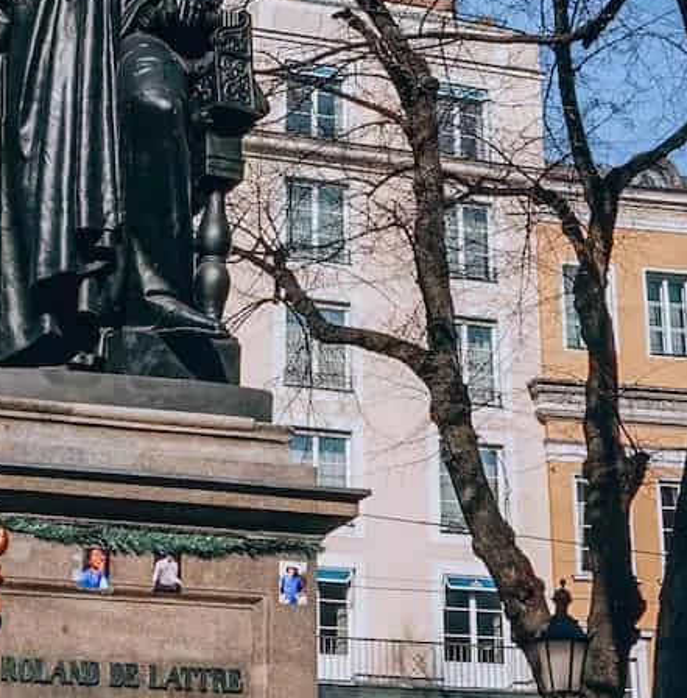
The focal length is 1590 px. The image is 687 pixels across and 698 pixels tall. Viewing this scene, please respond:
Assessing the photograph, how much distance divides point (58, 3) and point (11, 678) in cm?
373

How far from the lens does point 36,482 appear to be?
7.09 metres

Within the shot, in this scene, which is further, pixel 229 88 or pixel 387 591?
pixel 387 591

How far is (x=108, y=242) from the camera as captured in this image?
322 inches

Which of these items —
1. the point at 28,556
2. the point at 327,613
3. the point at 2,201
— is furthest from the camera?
the point at 327,613

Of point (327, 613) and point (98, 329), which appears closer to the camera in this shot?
point (98, 329)

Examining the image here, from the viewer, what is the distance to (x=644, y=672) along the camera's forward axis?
3638 centimetres

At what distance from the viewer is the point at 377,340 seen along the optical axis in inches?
692

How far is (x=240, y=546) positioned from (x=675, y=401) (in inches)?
1297

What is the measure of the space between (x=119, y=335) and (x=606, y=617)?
9769 millimetres

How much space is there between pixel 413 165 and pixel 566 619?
5.56m

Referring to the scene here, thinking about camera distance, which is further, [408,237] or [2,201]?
[408,237]

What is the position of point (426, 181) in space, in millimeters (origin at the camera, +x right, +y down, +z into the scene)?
(880, -1804, 17708)

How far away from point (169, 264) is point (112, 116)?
819mm

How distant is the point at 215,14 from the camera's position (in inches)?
347

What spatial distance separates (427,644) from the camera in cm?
3530

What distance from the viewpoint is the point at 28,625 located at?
6959mm

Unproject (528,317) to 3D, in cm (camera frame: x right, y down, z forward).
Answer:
(446, -74, 3935)

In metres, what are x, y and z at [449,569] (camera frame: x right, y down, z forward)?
(2.42, 5.06, 36.56)

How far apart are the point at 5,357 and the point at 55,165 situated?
103 centimetres

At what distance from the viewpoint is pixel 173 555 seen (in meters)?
7.31

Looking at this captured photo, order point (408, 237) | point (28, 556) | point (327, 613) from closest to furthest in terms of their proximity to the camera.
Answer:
1. point (28, 556)
2. point (408, 237)
3. point (327, 613)

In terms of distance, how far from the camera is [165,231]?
27.9ft
